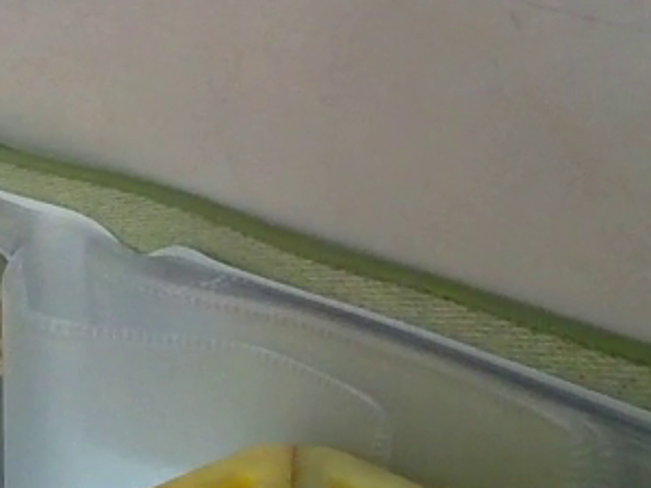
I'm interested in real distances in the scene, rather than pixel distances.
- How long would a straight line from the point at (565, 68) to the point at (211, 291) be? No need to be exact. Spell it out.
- two inches
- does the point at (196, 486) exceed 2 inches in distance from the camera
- yes
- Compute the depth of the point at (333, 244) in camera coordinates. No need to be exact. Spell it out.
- four inches
